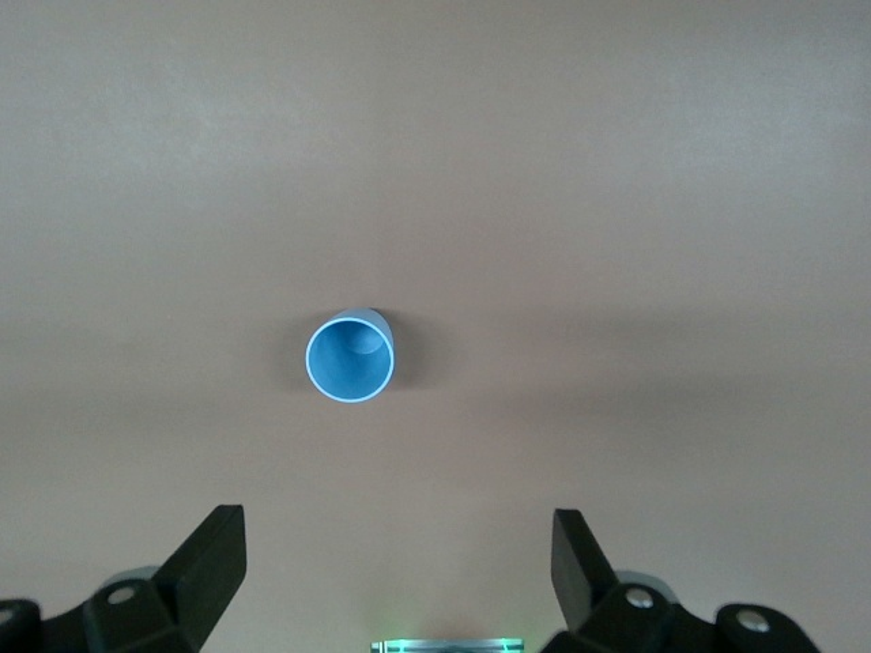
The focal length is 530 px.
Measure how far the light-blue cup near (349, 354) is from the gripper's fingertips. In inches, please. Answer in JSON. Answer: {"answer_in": 16.0}
